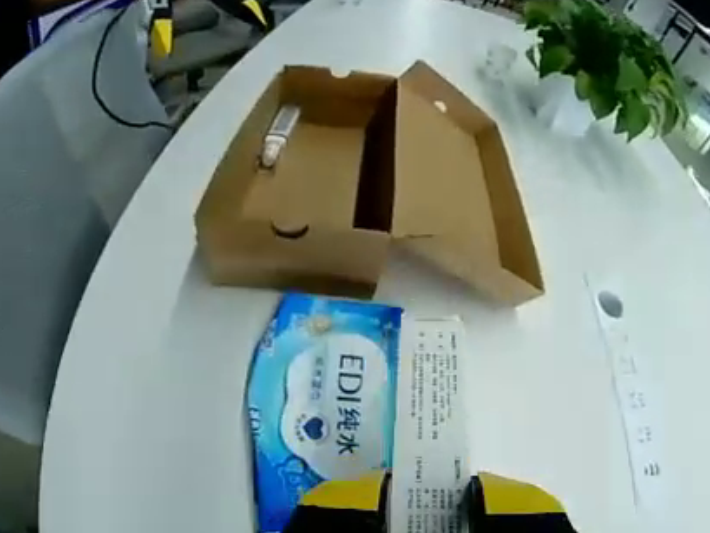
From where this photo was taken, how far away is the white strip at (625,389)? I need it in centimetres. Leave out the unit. 30.4
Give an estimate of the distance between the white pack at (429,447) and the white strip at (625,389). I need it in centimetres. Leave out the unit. 33.8
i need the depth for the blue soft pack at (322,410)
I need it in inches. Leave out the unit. 9.5
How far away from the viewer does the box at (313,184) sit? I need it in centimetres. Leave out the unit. 41.9
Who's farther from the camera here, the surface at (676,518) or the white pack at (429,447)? surface at (676,518)
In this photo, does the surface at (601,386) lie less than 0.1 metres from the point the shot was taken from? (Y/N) N
